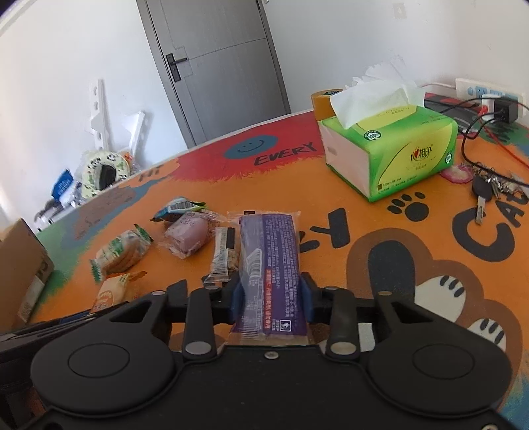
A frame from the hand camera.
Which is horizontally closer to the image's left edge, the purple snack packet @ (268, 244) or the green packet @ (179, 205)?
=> the green packet
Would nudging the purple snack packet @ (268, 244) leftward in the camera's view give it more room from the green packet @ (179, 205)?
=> no
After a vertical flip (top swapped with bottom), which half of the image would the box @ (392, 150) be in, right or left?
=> right
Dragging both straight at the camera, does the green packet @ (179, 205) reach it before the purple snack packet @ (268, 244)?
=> no
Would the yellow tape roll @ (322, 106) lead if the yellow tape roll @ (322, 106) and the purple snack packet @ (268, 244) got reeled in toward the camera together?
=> no
